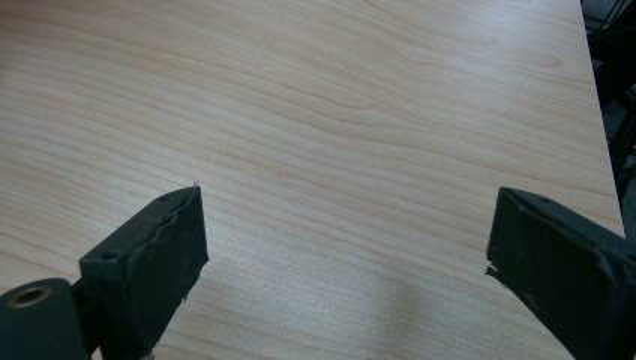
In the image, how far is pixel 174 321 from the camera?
4.24 inches

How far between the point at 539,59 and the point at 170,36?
22.5cm

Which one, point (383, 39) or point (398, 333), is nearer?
point (398, 333)

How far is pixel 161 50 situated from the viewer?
6.64 inches

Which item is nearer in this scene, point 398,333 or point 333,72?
point 398,333

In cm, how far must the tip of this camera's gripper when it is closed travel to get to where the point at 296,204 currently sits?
2.9

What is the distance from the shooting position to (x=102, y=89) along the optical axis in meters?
0.152

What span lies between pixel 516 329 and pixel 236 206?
0.386ft

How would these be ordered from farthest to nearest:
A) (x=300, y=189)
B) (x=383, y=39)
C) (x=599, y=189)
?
(x=383, y=39) → (x=599, y=189) → (x=300, y=189)

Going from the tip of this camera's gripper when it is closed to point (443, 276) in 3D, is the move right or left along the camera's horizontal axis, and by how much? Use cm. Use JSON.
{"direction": "right", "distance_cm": 4.1}

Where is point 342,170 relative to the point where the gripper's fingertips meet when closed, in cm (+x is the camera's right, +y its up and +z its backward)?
(0.3, 1.3, -3.4)

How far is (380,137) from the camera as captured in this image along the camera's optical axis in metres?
0.159

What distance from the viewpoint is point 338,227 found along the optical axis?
13.3 cm

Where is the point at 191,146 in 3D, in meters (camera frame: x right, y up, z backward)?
(-0.055, 0.015, -0.143)

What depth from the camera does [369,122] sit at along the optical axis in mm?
163

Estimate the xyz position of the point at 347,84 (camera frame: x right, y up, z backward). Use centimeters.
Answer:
(1.6, 5.1, -17.4)

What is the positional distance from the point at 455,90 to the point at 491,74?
32mm

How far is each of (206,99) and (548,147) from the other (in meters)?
0.177

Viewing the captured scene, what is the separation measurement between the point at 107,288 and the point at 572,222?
0.092 m

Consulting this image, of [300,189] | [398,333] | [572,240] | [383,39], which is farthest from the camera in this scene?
[383,39]

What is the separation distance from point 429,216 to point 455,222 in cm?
1.2

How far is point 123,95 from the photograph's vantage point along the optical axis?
15.2 cm

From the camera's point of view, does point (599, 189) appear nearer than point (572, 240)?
No

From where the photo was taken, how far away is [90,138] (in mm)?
138

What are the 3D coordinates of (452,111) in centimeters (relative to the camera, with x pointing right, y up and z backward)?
(7.3, 3.7, -17.4)

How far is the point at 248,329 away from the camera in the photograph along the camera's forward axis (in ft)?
0.361

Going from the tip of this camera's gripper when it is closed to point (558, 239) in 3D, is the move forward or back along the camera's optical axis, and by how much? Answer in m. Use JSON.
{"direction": "back", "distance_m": 0.045}
